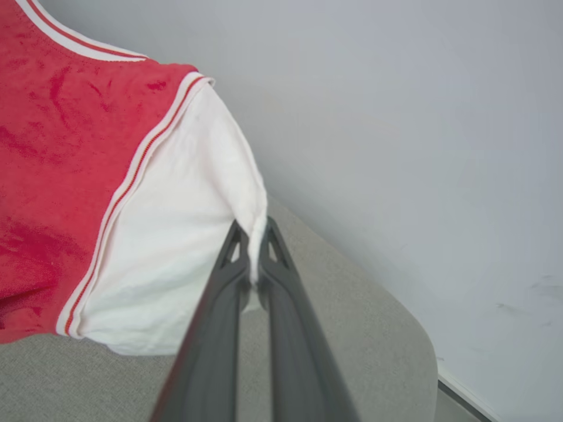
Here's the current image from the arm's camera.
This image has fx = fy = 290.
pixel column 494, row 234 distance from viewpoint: 46.2 cm.
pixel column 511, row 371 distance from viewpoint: 68.0 cm.
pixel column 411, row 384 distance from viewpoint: 41.4 cm.
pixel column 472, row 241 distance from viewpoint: 48.5 cm.
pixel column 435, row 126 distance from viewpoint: 38.7 cm.
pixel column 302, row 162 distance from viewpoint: 50.7 cm.
